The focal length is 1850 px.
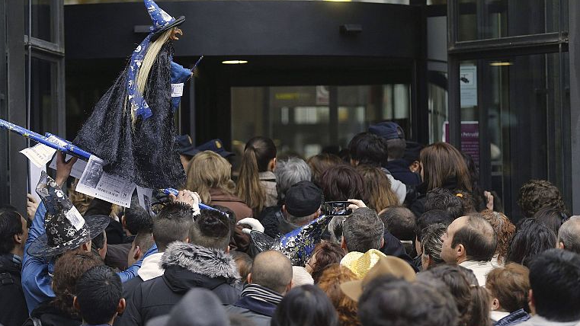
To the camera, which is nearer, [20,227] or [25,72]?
[20,227]

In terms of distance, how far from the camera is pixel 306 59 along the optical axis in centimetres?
2274

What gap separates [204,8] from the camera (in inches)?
828

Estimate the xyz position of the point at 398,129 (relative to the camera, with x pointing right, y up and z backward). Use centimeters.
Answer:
(103, 32, -1766)

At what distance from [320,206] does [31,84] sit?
152 inches

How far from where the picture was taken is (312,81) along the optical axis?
26161 mm

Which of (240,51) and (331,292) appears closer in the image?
(331,292)

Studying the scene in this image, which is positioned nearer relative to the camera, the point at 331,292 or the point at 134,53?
the point at 331,292

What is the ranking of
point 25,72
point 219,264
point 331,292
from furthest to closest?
point 25,72 > point 219,264 > point 331,292

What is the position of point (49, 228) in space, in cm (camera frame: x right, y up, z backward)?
(-140, -38, -1072)

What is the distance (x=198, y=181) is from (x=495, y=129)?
5.68 m

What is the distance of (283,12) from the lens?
836 inches

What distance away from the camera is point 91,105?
24.9 meters

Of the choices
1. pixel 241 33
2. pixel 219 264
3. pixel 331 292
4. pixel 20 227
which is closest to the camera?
pixel 331 292

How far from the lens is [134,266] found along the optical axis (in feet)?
37.1

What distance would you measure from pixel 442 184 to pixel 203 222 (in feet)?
16.0

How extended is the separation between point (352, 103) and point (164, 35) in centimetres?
1492

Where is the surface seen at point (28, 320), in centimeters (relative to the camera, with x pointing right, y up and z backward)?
(-136, -82, -962)

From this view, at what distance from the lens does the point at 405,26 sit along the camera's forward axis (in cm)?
2214

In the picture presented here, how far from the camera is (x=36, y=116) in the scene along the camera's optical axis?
1658cm

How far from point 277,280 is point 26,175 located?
6.53 m

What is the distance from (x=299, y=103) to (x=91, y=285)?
17777mm

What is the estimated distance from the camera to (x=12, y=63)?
49.2 ft
